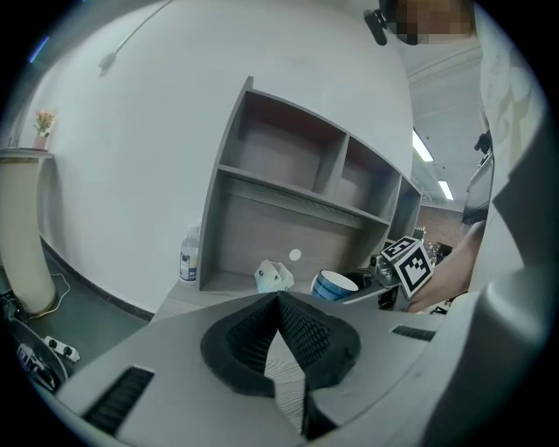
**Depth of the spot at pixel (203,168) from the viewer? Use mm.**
roughly 377 millimetres

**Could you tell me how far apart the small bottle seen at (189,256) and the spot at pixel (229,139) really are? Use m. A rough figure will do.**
roughly 0.32 metres

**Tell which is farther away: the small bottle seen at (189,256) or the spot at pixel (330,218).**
the spot at pixel (330,218)

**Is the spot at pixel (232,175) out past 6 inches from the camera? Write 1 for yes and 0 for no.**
1

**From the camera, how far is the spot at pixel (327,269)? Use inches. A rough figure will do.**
roughly 23 inches

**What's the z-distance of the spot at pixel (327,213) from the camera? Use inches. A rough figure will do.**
roughly 20 inches

